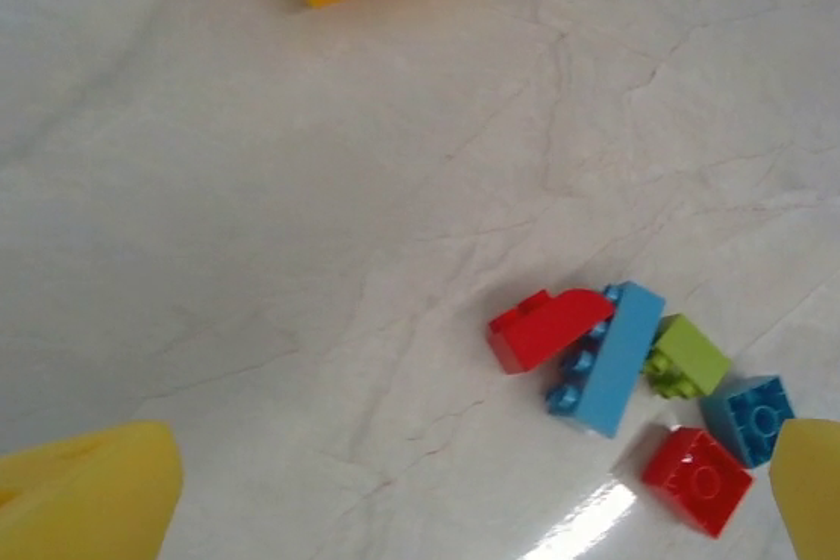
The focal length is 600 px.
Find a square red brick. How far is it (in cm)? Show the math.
Pixel: (699, 480)
Endpoints: (671, 509), (724, 449)
Size in pixels = sqrt((724 - 671)^2 + (509 - 449)^2) = 80 px
True size: about 3.4 cm
Distance from the camera = focal length * true size / size in pixels = 600 * 3.4 / 80 = 25.5 cm
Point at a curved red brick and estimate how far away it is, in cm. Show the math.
Pixel: (548, 328)
Endpoints: (496, 356), (597, 291)
Size in pixels = sqrt((597 - 496)^2 + (356 - 291)^2) = 120 px
True size: about 5.1 cm
Distance from the camera = focal length * true size / size in pixels = 600 * 5.1 / 120 = 25.5 cm
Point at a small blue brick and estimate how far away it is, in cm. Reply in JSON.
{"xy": [749, 415], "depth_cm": 26.2}
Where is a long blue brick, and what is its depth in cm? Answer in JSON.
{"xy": [608, 358], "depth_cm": 24.5}
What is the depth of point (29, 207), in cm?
24.3
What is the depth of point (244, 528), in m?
0.229
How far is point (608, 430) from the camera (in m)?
0.237
